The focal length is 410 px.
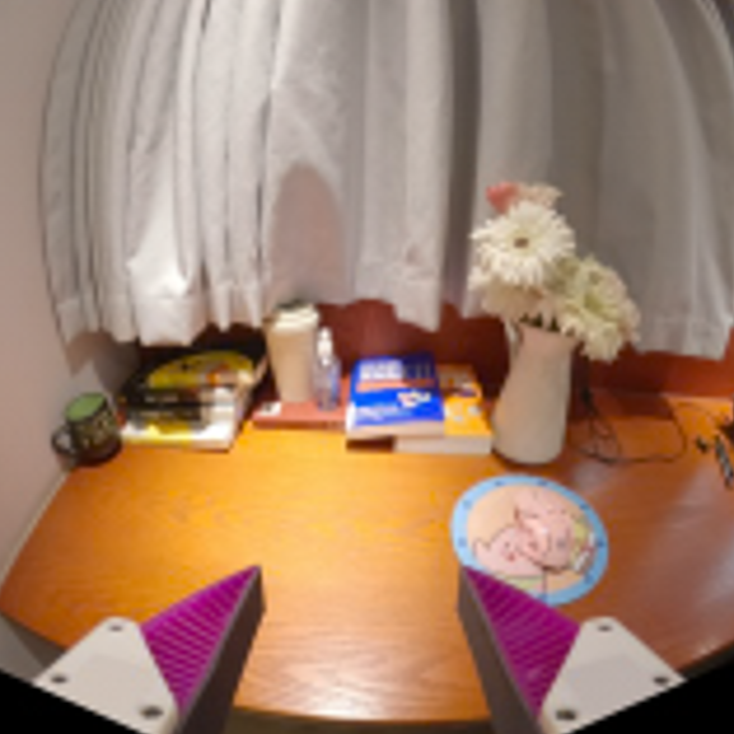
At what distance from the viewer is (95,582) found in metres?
0.374

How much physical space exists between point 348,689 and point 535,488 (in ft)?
1.220

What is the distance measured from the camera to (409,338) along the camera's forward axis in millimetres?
750

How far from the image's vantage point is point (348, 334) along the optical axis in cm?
75.2

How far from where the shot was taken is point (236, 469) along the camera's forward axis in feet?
1.873

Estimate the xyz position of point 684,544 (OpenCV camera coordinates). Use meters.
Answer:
(0.463, 0.235, 0.405)

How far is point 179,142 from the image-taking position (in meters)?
0.417

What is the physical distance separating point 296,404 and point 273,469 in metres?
0.139

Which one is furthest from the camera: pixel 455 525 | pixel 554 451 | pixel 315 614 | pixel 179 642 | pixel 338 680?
pixel 554 451

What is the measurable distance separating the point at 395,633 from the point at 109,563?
1.206ft

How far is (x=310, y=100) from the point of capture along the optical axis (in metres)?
0.444

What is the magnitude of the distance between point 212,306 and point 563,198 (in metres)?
0.588

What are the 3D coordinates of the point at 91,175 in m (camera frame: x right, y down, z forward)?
(-0.410, -0.308, 0.460)

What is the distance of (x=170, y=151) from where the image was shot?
0.446 m

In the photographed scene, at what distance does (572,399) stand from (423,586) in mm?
509

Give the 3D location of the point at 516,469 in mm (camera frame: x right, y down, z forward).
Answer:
(223, 148, 566)

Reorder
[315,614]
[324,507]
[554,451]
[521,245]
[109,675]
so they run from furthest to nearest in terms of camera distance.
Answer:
[554,451] → [324,507] → [521,245] → [315,614] → [109,675]

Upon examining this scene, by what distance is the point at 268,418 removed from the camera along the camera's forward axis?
0.649 metres

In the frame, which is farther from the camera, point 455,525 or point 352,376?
point 352,376

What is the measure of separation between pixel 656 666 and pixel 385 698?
333mm

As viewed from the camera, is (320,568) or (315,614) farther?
(320,568)

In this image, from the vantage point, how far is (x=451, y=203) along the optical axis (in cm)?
55.4

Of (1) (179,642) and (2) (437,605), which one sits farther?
(2) (437,605)
